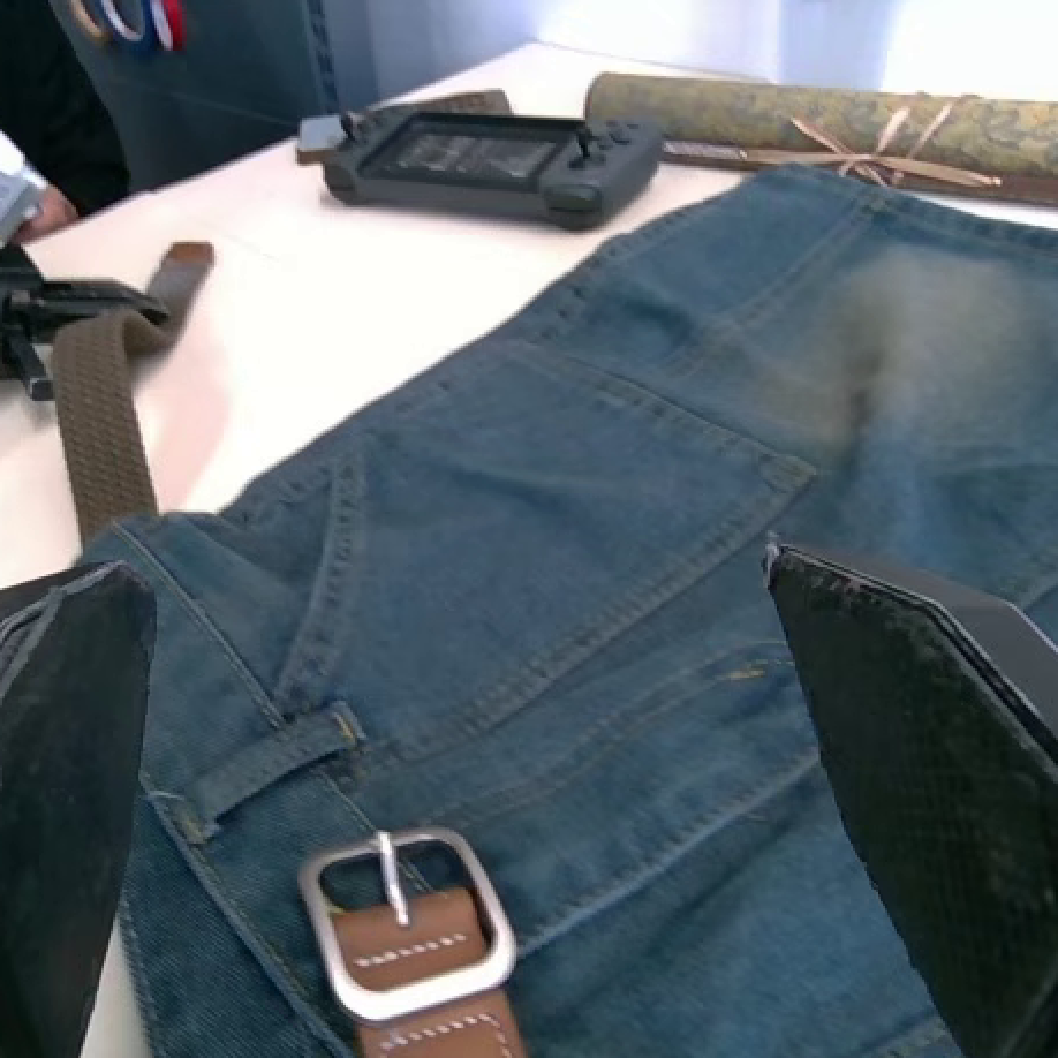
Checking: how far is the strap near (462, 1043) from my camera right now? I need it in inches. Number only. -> 7.2
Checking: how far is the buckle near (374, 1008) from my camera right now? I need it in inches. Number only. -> 7.2
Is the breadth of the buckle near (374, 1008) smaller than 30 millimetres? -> no
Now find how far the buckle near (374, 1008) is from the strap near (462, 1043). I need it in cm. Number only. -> 1.9
